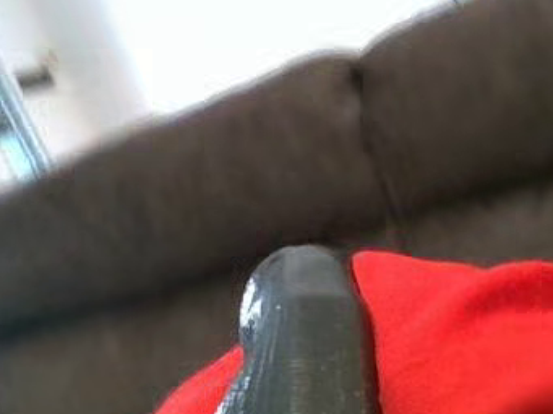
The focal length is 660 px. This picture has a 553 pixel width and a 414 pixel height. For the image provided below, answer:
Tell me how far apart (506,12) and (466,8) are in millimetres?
48

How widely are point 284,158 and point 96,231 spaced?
272 mm

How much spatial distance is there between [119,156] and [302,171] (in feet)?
0.828

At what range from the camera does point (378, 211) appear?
2.471ft

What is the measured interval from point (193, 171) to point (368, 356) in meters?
0.750

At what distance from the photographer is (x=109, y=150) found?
0.870 metres

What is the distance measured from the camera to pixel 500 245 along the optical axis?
26.77 inches

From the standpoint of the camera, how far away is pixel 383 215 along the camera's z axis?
29.64 inches

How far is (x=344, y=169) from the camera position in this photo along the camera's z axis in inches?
29.29

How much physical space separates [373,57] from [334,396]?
71.8 cm

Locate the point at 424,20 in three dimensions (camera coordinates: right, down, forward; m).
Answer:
(0.162, -0.204, 0.718)

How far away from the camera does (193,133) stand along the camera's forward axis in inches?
31.92

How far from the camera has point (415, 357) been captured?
0.211ft

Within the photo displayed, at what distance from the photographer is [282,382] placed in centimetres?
5.8

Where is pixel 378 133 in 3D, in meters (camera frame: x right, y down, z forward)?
(0.114, -0.080, 0.727)

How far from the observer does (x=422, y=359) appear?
0.209ft

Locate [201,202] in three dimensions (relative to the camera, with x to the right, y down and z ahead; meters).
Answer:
(-0.089, -0.006, 0.801)
